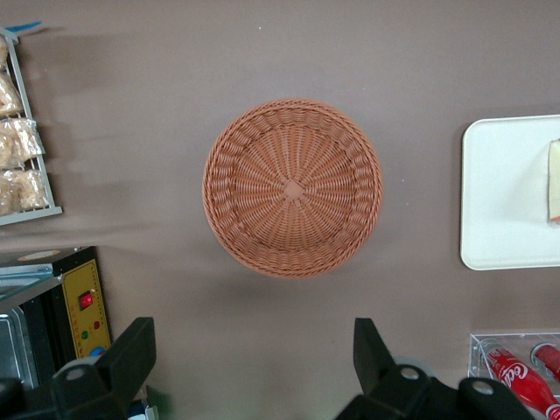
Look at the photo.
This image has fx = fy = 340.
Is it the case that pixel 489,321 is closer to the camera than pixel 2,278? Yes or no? No
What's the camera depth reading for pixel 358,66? 0.573m
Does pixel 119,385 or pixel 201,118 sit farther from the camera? Pixel 201,118
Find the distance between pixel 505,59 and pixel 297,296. 0.542m
